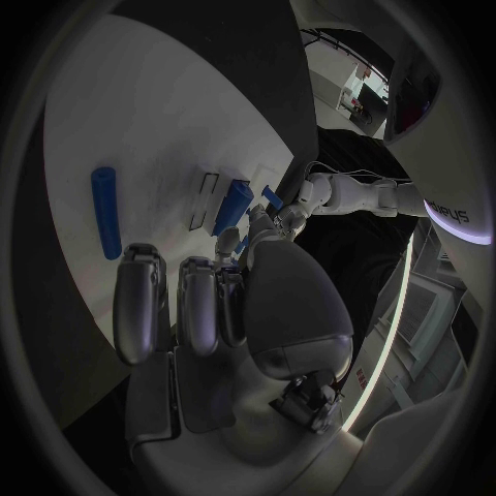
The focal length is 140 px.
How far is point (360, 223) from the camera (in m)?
0.915
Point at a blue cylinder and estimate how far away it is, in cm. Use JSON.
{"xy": [240, 195], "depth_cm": 14.5}
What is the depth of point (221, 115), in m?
0.099
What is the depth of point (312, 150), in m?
0.438
